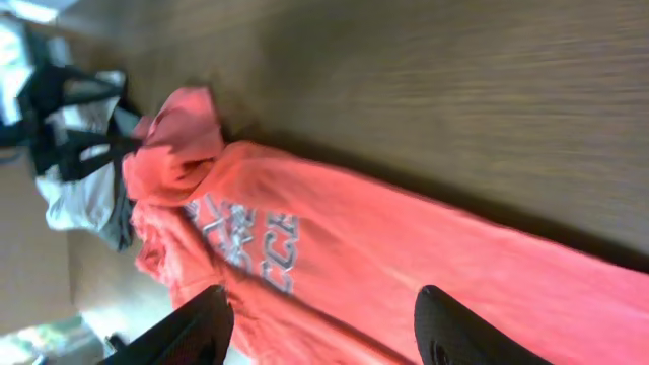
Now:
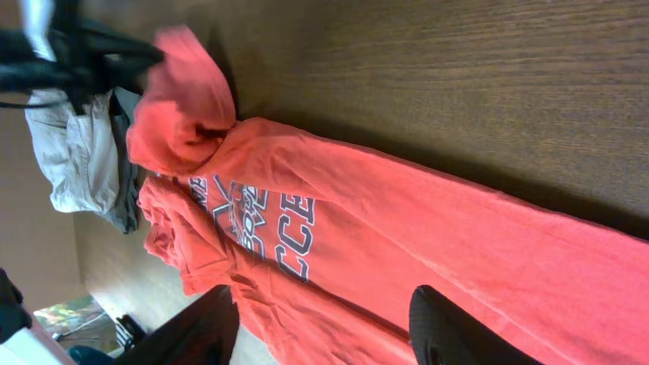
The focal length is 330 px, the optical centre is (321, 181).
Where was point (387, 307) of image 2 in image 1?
[363, 320]
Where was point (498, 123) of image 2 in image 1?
[458, 146]
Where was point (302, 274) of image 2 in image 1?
[286, 288]
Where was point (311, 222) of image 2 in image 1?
[295, 238]
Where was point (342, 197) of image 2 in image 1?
[321, 214]
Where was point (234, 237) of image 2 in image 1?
[223, 254]
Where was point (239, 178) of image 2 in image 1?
[229, 197]
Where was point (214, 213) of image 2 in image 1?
[205, 230]
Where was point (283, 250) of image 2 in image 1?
[269, 266]
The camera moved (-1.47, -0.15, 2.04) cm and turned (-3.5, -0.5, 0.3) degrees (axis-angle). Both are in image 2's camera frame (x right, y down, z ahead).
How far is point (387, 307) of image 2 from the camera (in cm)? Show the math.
Same point in image 1: (363, 320)
Lens distortion: small
Corrected for the turn = (363, 320) rotated by (3.5, 0.5, -0.3) degrees = (366, 297)
Disparity in x = 366 - 387 = -21 px
Pixels from centre = 366 - 321 = 45 px
Depth = (focal length * move right - pixels from centre * move ahead) / disparity = (330 * (-1.47) - 45 * 2.04) / (-21) = (-485.1 - 91.8) / (-21) = -576.9 / (-21) = 27.5 cm
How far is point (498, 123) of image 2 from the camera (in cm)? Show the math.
Same point in image 1: (458, 146)
Lens distortion: small
Corrected for the turn = (458, 146) rotated by (3.5, 0.5, -0.3) degrees = (462, 125)
Disparity in x = 462 - 498 = -36 px
Pixels from centre = 462 - 321 = 141 px
Depth = (focal length * move right - pixels from centre * move ahead) / disparity = (330 * (-1.47) - 141 * 2.04) / (-36) = (-485.1 - 287.64) / (-36) = -772.74 / (-36) = 21.5 cm
